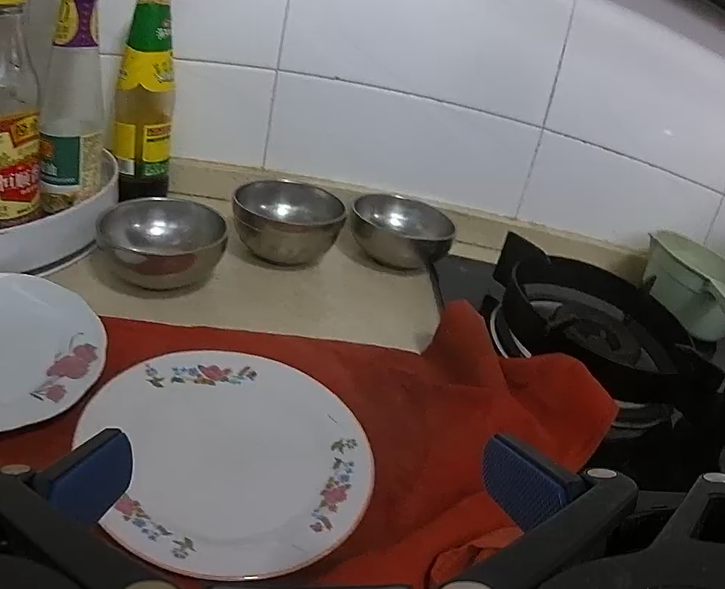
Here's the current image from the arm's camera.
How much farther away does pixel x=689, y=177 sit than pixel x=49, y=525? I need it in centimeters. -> 60.4
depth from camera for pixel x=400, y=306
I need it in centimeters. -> 51.4
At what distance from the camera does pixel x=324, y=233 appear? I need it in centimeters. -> 49.8
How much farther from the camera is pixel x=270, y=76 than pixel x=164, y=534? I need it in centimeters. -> 34.9
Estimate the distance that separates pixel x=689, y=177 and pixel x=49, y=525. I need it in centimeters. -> 82.4
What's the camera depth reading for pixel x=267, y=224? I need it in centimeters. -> 47.9
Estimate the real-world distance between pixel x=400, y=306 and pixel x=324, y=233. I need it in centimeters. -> 10.0
